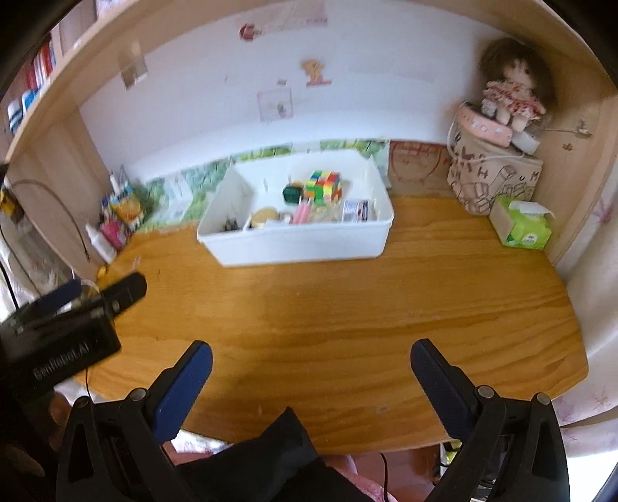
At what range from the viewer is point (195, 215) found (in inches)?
21.35

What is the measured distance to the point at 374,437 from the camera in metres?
0.23

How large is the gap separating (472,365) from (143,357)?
53.0cm

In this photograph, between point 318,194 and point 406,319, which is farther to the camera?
point 318,194

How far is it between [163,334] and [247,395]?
0.645ft

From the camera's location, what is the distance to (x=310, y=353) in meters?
0.31

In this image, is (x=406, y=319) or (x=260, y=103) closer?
(x=406, y=319)

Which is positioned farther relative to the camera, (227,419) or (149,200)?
(149,200)

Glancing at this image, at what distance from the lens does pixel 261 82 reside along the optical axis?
0.36 metres

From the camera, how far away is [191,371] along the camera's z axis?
8.4cm

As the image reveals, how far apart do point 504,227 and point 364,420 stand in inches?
17.21

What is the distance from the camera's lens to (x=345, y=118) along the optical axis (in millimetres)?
424

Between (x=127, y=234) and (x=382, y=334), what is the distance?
0.71 meters

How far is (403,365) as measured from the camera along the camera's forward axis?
28.3 cm

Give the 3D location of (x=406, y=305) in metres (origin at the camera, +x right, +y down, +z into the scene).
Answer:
(0.138, 0.048, 0.334)

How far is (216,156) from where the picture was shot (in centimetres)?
49.6

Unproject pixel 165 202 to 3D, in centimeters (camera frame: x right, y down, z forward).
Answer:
(-44.5, -21.4, 59.8)

